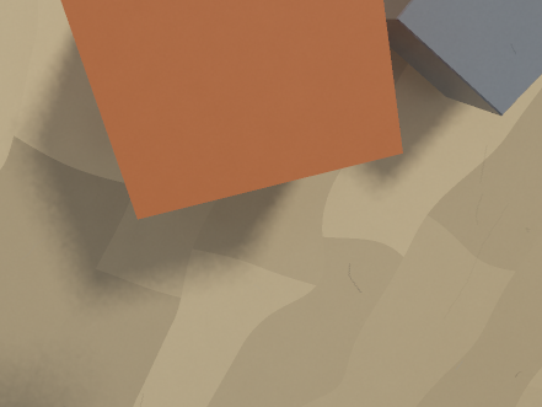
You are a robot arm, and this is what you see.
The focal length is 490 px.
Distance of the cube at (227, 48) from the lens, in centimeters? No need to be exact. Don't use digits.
Eight centimetres.
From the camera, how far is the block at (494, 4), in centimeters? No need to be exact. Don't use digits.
Ten centimetres.
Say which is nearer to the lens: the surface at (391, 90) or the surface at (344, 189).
The surface at (391, 90).
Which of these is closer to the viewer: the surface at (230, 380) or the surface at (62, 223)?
The surface at (62, 223).
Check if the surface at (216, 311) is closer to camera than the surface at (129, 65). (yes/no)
No.
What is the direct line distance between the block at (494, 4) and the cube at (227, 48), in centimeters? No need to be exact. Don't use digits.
Six centimetres.
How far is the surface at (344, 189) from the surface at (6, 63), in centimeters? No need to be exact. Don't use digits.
Ten centimetres.
